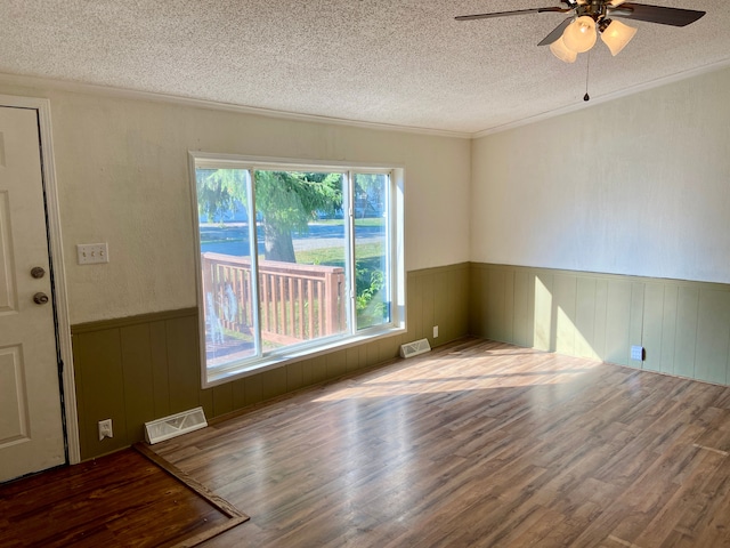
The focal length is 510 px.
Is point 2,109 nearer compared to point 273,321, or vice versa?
point 2,109

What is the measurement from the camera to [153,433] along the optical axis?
3.28 meters

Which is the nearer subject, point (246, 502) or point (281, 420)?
point (246, 502)

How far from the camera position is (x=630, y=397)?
12.7 ft

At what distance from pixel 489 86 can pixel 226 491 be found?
327cm

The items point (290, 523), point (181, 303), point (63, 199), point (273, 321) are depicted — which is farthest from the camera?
point (273, 321)

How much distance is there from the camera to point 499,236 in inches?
216

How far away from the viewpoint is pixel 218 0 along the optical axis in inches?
83.6

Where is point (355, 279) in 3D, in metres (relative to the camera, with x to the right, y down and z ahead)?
(-0.09, 0.05, 4.66)

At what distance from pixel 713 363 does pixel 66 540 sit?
4.57m

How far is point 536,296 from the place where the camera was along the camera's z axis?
5199mm

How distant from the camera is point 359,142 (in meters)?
4.46

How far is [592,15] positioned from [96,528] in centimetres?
313

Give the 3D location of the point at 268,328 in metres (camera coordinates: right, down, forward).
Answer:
(-0.77, 0.43, 4.06)

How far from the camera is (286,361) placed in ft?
13.2

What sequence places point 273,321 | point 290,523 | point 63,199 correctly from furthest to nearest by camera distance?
point 273,321
point 63,199
point 290,523

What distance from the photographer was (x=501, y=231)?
215 inches

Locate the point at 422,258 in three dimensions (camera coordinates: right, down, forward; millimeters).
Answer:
(584, -156, 5172)

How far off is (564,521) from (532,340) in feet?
10.1

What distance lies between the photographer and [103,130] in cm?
300

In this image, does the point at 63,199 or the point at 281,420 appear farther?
the point at 281,420

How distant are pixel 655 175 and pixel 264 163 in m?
3.24

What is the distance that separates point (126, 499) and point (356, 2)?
2.69 metres
